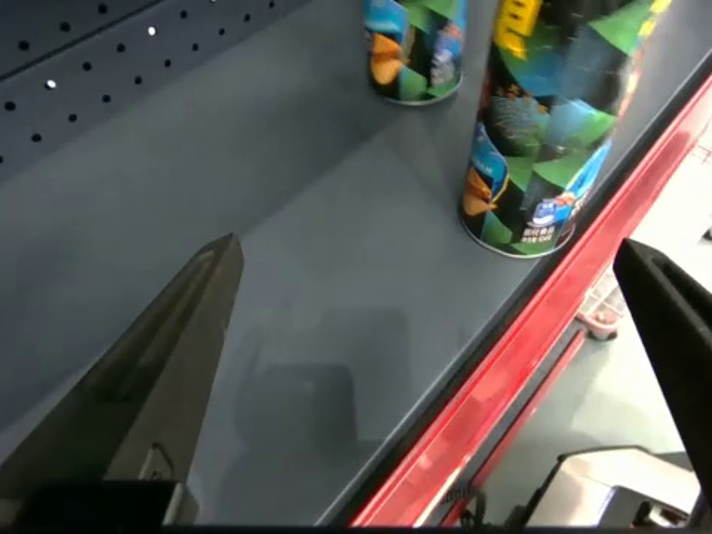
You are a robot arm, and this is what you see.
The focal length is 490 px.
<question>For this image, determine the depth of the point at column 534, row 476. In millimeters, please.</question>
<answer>~1021 mm</answer>
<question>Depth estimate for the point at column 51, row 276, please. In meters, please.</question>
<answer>~0.286 m</answer>
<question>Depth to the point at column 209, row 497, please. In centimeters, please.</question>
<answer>~20.9 cm</answer>
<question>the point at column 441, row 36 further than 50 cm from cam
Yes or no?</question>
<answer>no</answer>
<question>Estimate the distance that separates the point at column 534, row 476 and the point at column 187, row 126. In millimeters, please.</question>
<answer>~1015 mm</answer>
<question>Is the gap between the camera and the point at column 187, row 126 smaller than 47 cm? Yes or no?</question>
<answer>yes</answer>
